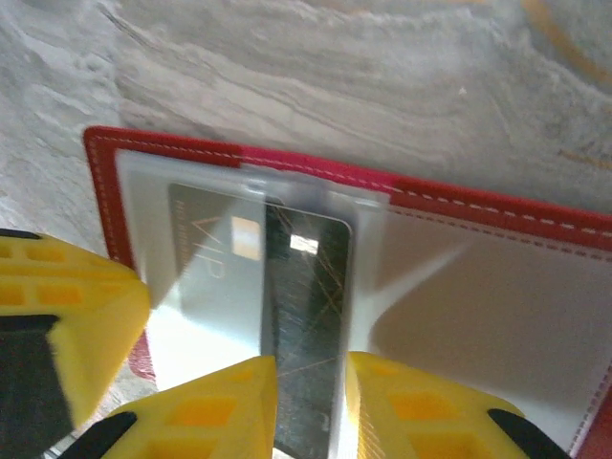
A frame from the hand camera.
(1) For this image, determine the depth of the dark credit card at column 306, row 288.
Solution: Approximately 0.100 m.
(2) For this image, determine the depth of the holder at column 478, row 201.
Solution: Approximately 0.076 m.
(3) For this image, determine the depth of the spot at column 595, row 412.
Solution: Approximately 0.081 m.
(4) For this image, determine the depth of the spot at column 234, row 98.
Solution: Approximately 0.097 m.
(5) For this image, determine the depth of the spot at column 117, row 63.
Solution: Approximately 0.113 m.
(6) For this image, determine the depth of the spot at column 240, row 115.
Solution: Approximately 0.098 m.
(7) Estimate depth: the spot at column 301, row 187.
Solution: It's 0.092 m away.
(8) Tell me the distance between the camera and the spot at column 311, row 113.
Solution: 0.089 m.
